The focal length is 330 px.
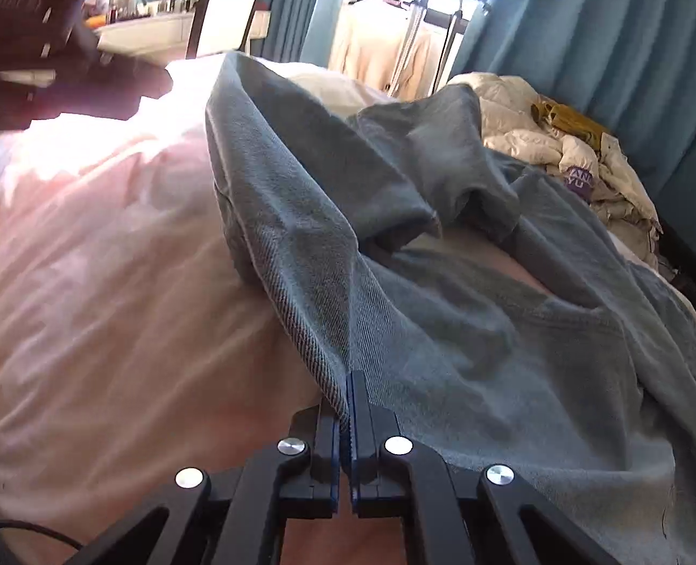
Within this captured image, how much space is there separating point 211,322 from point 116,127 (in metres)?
0.346

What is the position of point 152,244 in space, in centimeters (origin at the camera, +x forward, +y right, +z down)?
(22.1, -15.0, -3.0)

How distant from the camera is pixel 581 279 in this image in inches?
11.12

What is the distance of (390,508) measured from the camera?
64 mm

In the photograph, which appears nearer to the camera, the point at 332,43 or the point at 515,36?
the point at 515,36

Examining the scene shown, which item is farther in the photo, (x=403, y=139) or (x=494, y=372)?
(x=403, y=139)

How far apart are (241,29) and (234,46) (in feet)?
0.268

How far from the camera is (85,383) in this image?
142 millimetres

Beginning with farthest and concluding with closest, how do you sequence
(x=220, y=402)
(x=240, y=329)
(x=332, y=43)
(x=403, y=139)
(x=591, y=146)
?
1. (x=332, y=43)
2. (x=591, y=146)
3. (x=403, y=139)
4. (x=240, y=329)
5. (x=220, y=402)

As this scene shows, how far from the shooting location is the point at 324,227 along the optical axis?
0.149 m

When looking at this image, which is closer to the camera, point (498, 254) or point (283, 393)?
point (283, 393)

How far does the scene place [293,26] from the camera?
131.4 centimetres

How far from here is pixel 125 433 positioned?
0.134 metres

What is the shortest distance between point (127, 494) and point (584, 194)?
43.69 inches

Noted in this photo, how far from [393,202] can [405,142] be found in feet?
0.544

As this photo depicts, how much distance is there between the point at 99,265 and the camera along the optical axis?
19.5 cm

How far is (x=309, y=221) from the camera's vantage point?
0.481 feet

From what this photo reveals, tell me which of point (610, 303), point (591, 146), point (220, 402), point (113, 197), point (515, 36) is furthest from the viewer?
point (515, 36)

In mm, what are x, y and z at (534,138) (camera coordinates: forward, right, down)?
(852, 588, -458)

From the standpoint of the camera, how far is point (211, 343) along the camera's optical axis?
18.4 centimetres

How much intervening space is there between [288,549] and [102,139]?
0.455 m

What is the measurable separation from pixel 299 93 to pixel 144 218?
158 mm

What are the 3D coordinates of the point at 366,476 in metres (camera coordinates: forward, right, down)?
(0.070, 0.005, 0.047)
